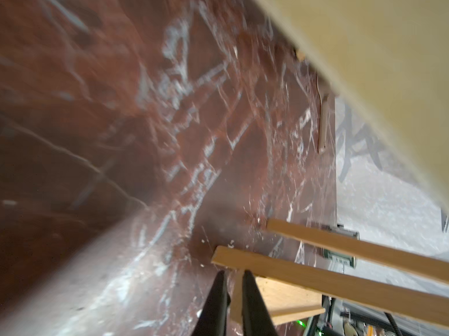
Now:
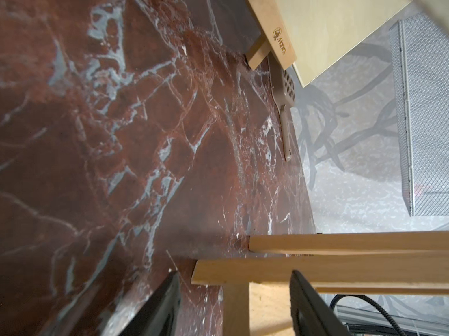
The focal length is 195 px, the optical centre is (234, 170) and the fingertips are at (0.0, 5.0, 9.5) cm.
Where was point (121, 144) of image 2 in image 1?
[178, 144]
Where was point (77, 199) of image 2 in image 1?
[149, 186]
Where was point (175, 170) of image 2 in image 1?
[215, 164]
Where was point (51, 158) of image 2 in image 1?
[135, 156]
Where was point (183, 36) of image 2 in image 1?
[236, 38]
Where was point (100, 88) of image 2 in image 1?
[168, 99]
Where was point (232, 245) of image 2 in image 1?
[252, 228]
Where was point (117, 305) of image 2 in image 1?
[167, 259]
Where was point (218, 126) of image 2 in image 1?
[256, 123]
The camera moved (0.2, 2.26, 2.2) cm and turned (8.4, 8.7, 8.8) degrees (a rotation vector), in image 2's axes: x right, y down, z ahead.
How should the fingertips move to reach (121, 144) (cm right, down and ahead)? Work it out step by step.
In image 1: (178, 144)
Lens distortion: small
Corrected for the turn = (178, 144) rotated by (-8.4, -8.7, -8.8) degrees = (143, 184)
Parallax in y = 184 - 144 = 40 px
Pixels from centre = 184 - 170 = 14 px
Depth = (focal length * move down - pixels from centre * move ahead) / parallax = (195 * 2.26 - 14 * 2.2) / 40 = (440.7 - 30.8) / 40 = 409.9 / 40 = 10.2 cm
Right of the camera = (x - centre x) * depth / focal length = (121 - 234) * 10.2 / 195 = -5.9 cm
Down from the camera = (y - centre y) * depth / focal length = (144 - 170) * 10.2 / 195 = -1.4 cm
From the fingertips = (right, down, depth) - fingertips = (-5.9, -1.4, 10.2) - (0.0, 5.0, 9.5) = (-5.9, -6.4, 0.7) cm
Between the fingers? no
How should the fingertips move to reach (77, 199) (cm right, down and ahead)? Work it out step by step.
In image 1: (149, 186)
Lens distortion: small
Corrected for the turn = (149, 186) rotated by (-8.4, -8.7, -8.8) degrees = (114, 235)
Parallax in x = 114 - 77 = 37 px
Pixels from centre = 114 - 234 = -120 px
Depth = (focal length * move right - pixels from centre * move ahead) / parallax = (195 * 0.2 - (-120) * 2.2) / 37 = (39 - (-264)) / 37 = 303 / 37 = 8.2 cm
Right of the camera = (x - centre x) * depth / focal length = (77 - 234) * 8.2 / 195 = -6.6 cm
Down from the camera = (y - centre y) * depth / focal length = (199 - 170) * 8.2 / 195 = 1.2 cm
From the fingertips = (right, down, depth) - fingertips = (-6.6, 1.2, 8.2) - (0.0, 5.0, 9.5) = (-6.6, -3.8, -1.3) cm
Between the fingers? no
